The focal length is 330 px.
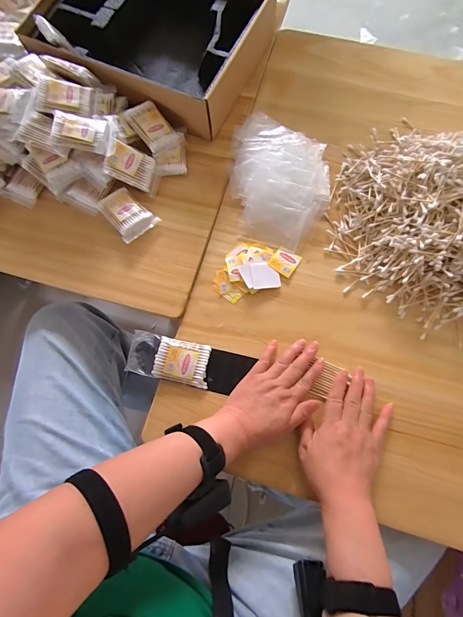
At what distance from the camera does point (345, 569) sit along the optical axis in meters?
0.337

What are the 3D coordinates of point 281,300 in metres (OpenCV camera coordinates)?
(0.075, -0.011, 0.502)

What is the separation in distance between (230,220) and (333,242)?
167 millimetres

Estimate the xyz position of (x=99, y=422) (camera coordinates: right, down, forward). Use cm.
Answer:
(-19.7, 17.0, 49.4)

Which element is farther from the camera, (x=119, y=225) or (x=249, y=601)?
(x=119, y=225)

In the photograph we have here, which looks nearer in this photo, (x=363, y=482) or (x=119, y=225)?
(x=363, y=482)

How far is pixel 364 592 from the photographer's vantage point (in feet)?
1.028

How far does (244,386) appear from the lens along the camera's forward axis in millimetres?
455

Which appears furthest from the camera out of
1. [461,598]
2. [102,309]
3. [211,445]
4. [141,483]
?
[102,309]

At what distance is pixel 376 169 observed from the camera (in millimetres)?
523

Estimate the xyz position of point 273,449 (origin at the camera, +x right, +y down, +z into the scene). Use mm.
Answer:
(57, 193, 453)

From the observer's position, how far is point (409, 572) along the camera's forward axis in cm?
43.5

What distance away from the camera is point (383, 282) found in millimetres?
498

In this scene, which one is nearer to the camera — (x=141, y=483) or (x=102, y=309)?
(x=141, y=483)

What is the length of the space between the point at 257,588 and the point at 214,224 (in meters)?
0.504

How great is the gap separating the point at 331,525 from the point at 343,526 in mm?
14

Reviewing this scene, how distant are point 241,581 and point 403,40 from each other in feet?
6.156

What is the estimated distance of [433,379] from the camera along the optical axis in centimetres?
46.5

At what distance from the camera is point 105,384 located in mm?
534

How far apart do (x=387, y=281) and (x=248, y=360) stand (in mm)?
241

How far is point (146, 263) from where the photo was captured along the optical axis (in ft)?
1.733

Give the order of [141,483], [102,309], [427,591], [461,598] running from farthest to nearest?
1. [102,309]
2. [427,591]
3. [461,598]
4. [141,483]

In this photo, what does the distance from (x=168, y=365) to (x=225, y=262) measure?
180 millimetres
